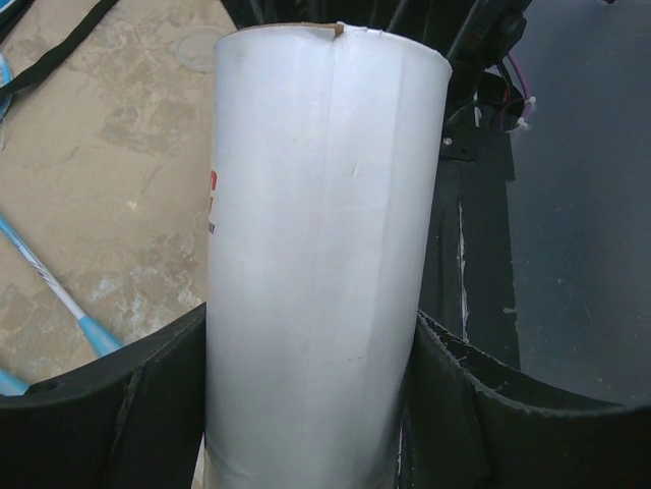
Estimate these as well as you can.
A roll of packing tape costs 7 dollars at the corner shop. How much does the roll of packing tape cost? The roll of packing tape costs 7 dollars.
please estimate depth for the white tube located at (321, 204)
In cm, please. Roughly 8.6 centimetres
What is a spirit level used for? A spirit level is used to check whether a surface is perfectly horizontal or vertical.
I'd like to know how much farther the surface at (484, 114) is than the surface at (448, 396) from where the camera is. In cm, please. Roughly 36.5 centimetres
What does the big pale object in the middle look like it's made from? Cardboard or thick paper
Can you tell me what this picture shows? A large white cylinder stands between two dark gripper fingers, with a stained tan surface and some blue-and-white items on the left and a dark grey surface on the right.
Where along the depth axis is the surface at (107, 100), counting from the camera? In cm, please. Roughly 40.5 centimetres
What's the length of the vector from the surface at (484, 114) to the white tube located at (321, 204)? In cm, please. Roughly 43.7 centimetres
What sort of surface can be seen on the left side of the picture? It is a tan, worn-looking surface with patchy stains and scuffs.
